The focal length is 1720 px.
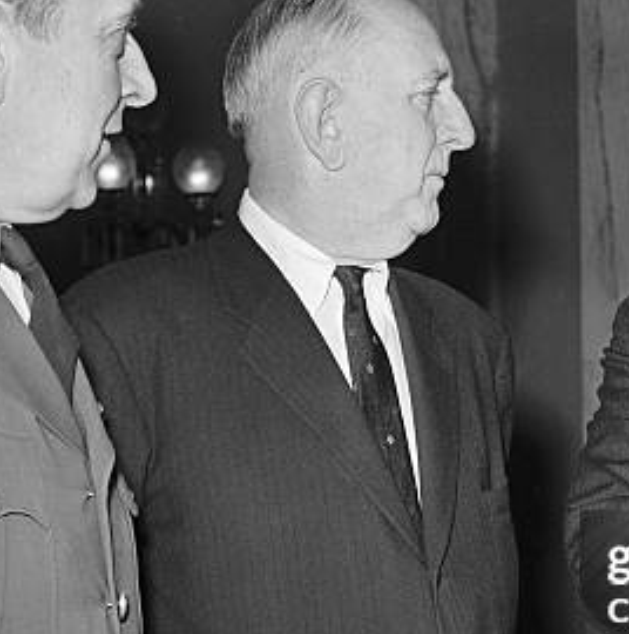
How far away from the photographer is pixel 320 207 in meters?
2.09

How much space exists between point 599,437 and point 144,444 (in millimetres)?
568

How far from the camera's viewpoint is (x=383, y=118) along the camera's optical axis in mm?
2090

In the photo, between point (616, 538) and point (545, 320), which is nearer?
point (616, 538)

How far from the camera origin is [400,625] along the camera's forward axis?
1.93 m

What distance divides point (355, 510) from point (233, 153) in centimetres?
378

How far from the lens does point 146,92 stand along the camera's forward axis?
1714mm

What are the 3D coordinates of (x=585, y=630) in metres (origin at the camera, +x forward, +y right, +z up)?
(5.31, 0.85, -0.98)

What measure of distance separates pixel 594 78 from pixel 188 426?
12.0ft

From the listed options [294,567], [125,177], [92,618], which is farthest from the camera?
[125,177]

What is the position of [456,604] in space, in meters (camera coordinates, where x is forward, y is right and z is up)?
(1.97, 0.16, -0.33)

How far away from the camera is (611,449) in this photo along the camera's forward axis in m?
2.09

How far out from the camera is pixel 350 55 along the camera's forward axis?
6.90ft

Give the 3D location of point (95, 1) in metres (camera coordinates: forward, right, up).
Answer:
(1.60, -0.20, 0.29)

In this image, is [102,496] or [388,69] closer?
[102,496]

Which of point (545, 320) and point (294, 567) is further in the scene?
point (545, 320)

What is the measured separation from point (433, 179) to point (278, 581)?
0.53 metres

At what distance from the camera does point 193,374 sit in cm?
200

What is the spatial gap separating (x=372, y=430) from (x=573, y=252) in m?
3.54

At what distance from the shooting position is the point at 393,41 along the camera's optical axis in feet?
6.93

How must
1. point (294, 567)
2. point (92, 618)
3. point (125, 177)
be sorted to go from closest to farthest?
point (92, 618), point (294, 567), point (125, 177)

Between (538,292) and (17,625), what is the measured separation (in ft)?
13.9

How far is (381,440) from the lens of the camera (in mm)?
2030
